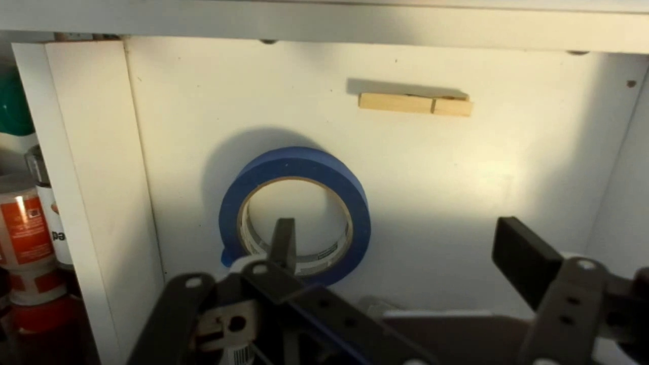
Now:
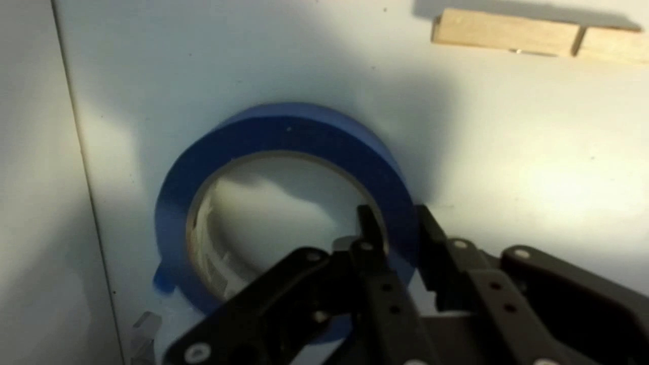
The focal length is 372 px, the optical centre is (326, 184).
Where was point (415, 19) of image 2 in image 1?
[348, 95]
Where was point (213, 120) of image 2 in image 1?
[234, 156]
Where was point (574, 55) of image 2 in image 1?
[432, 112]
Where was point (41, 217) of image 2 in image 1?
[133, 224]
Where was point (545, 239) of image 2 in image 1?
[438, 212]
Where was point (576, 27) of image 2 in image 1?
[430, 99]
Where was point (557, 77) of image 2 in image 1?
[429, 122]
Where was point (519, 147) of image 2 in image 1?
[415, 161]
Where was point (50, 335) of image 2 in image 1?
[139, 298]
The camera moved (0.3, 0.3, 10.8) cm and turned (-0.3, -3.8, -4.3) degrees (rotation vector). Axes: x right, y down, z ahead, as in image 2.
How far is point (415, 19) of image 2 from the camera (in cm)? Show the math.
In image 1: (348, 95)
Lens distortion: small
Without the rotation = (348, 95) rotated by (0.3, 3.8, 4.3) degrees = (380, 95)
Shift in y = 95 - 19 = 76 px
Pixels from centre = 95 - 184 = -89 px
Depth = (focal length * move down - pixels from centre * move ahead) / shift = (372 * 0.3 - (-89) * 10.8) / 76 = (111.6 - (-961.2)) / 76 = 1072.8 / 76 = 14.1 cm
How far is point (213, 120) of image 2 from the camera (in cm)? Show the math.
In image 1: (234, 156)
Lens distortion: small
Without the rotation = (234, 156) rotated by (0.3, 3.8, 4.3) degrees = (262, 149)
Shift in x = 262 - 213 = 49 px
Pixels from centre = 262 - 326 = -64 px
Depth = (focal length * move right - pixels from centre * move ahead) / shift = (372 * 0.3 - (-64) * 10.8) / 49 = (111.6 - (-691.2)) / 49 = 802.8 / 49 = 16.4 cm
